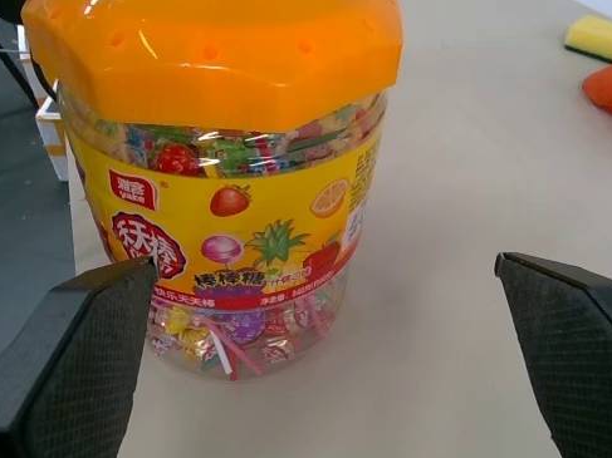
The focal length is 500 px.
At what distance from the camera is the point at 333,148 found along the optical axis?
0.586 ft

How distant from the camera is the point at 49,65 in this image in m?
0.16

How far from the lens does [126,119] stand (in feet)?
0.49

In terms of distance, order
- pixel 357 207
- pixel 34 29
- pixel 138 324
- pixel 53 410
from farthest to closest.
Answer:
pixel 357 207, pixel 34 29, pixel 138 324, pixel 53 410

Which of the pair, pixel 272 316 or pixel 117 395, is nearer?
pixel 117 395

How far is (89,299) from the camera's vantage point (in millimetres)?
72

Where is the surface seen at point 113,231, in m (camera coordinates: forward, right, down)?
(0.195, -0.075, 0.001)

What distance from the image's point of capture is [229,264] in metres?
0.20

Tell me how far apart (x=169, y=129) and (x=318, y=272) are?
100 mm

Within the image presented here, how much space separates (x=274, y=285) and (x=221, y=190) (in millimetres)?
61

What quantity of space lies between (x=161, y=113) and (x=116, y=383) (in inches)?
3.57

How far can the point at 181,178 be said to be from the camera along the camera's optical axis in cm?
16.4

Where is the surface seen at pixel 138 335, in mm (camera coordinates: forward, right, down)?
(93, -31, 20)

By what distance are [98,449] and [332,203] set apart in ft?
0.46

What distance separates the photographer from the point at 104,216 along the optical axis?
19.2cm

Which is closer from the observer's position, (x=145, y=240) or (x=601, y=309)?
(x=601, y=309)

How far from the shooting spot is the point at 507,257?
10.6cm

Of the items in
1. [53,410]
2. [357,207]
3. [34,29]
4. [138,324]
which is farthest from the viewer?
[357,207]

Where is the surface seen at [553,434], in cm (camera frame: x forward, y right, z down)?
(8.1, 4.1, 3.4)

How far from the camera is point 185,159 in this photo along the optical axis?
161 mm

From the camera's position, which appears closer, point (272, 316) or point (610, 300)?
point (610, 300)

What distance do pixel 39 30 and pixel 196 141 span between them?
2.39 inches

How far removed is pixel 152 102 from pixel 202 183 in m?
0.03
